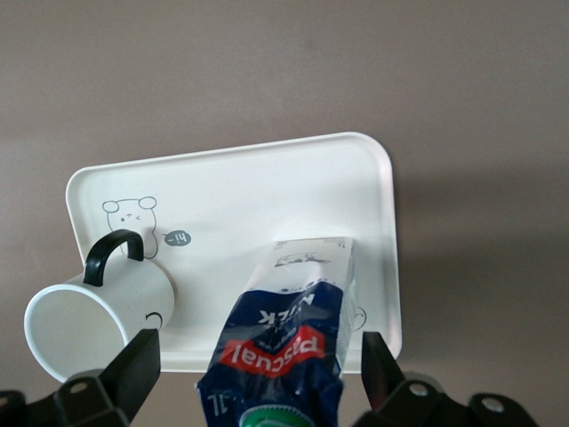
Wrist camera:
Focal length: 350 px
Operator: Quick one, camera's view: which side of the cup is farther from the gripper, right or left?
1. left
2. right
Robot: 1.
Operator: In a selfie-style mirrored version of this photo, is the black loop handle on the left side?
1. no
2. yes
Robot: 1.
